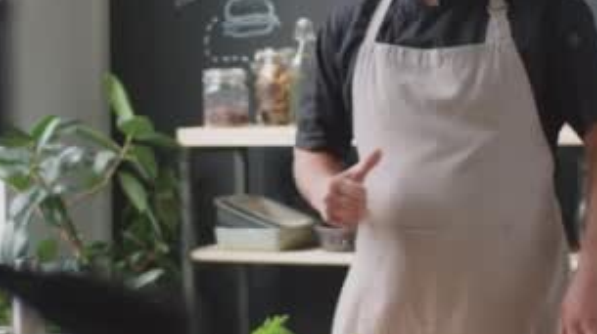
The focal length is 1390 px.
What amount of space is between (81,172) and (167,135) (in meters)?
0.47

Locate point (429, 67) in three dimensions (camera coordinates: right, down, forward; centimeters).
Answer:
(26, -20, 280)

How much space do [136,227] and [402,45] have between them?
6.02 feet

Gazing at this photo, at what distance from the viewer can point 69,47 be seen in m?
4.62

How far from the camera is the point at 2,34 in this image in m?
0.25

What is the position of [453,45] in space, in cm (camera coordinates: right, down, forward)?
(31, -25, 280)

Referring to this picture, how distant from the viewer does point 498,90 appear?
2717 millimetres

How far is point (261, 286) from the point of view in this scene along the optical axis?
4.65 metres

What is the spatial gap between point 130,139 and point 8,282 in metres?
4.06

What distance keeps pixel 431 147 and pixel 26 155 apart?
5.73 ft

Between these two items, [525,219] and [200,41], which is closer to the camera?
[525,219]

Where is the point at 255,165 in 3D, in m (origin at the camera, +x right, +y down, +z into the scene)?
(-0.14, -0.01, 4.66)

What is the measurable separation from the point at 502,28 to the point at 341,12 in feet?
1.26

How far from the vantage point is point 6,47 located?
0.82 feet

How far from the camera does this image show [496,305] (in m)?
2.72

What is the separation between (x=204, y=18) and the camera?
184 inches

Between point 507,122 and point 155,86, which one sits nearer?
point 507,122

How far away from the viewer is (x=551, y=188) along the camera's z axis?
2738 millimetres

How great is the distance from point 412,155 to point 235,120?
1.62 m

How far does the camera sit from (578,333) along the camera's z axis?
2495 mm

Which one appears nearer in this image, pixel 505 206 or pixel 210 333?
pixel 505 206
